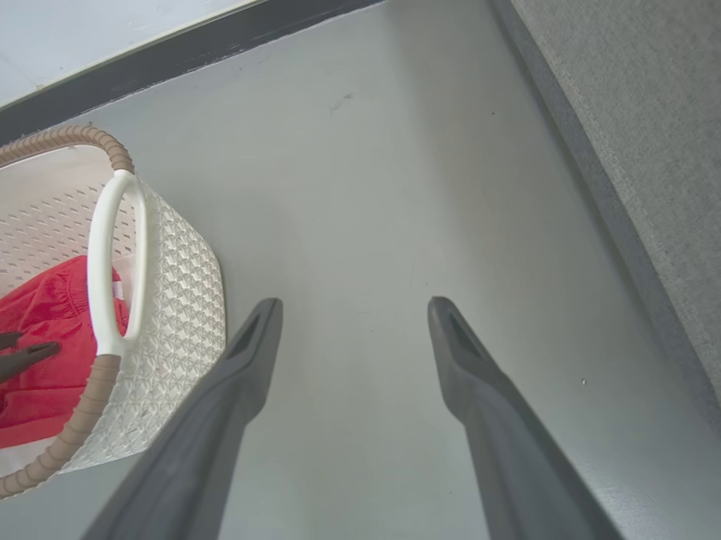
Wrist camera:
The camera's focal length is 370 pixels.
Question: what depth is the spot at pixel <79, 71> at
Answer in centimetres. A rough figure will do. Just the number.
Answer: 49

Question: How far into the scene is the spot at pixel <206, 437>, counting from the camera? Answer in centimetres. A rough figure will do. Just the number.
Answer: 7

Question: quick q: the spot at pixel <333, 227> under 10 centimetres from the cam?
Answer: no

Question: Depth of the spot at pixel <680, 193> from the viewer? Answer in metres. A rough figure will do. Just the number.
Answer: 0.14

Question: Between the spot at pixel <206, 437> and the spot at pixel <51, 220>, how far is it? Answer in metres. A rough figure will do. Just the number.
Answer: 0.38

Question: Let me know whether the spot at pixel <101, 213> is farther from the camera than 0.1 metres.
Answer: yes

